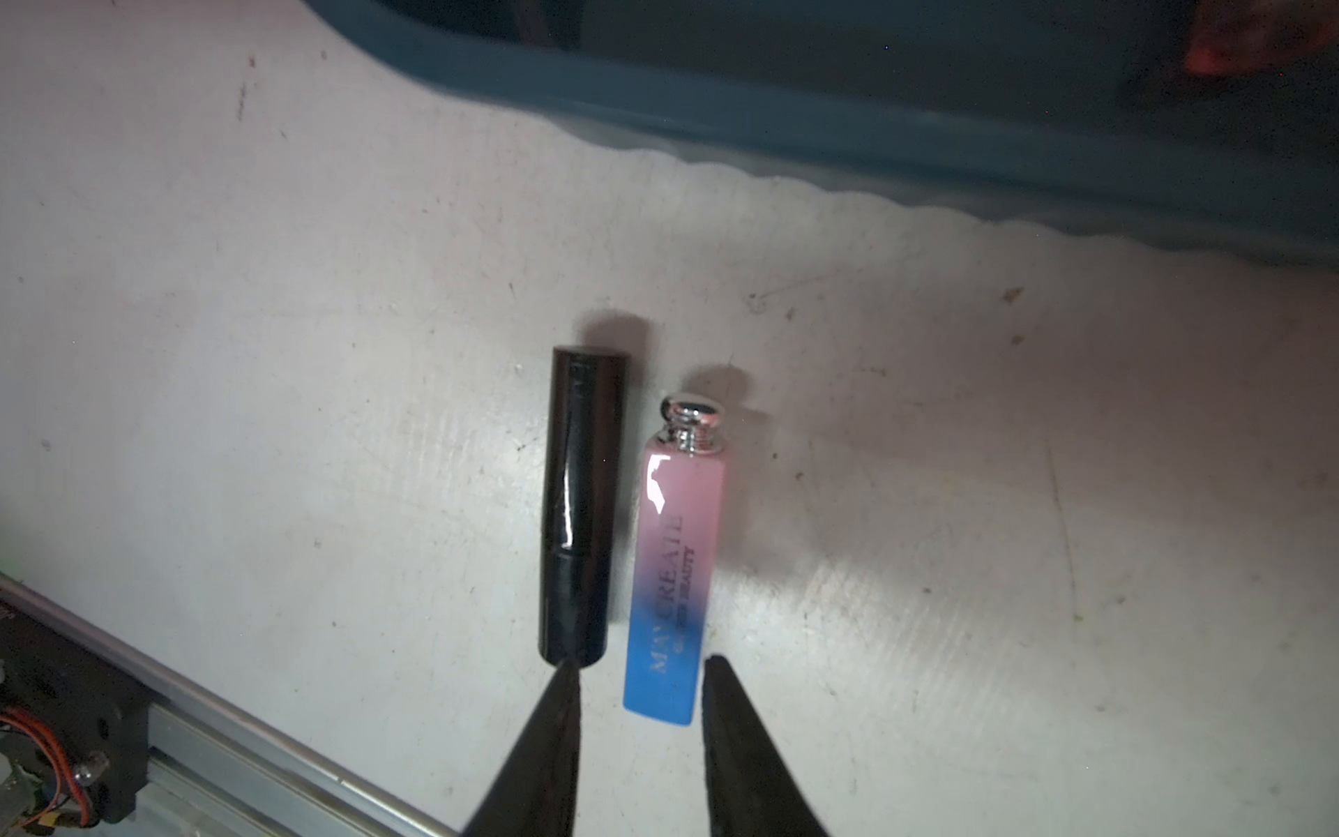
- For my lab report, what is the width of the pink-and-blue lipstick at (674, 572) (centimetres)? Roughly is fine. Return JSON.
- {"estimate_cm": 2}
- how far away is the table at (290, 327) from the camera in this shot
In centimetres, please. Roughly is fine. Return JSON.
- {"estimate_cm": 15}
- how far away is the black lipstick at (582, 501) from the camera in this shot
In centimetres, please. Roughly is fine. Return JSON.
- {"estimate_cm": 12}
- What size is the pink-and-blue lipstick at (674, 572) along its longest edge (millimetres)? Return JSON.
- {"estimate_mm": 81}
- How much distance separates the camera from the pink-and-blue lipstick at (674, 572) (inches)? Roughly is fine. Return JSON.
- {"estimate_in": 5}
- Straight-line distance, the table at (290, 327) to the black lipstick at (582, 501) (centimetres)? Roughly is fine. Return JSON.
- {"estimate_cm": 12}
